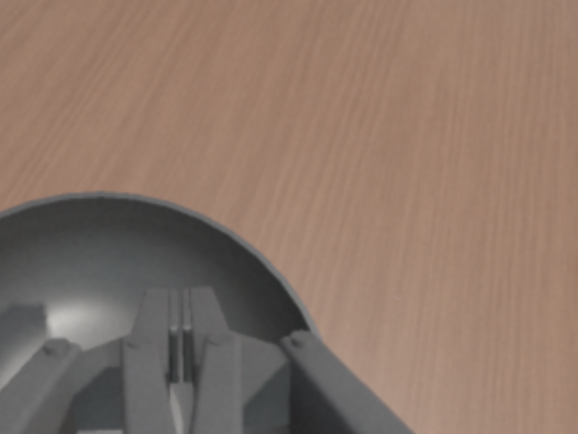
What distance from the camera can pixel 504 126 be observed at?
0.442m

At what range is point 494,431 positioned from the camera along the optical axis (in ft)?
1.019

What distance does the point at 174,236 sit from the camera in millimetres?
268

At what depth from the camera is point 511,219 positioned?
15.51 inches

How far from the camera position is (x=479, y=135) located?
16.91 inches

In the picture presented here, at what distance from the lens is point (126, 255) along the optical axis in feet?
0.889
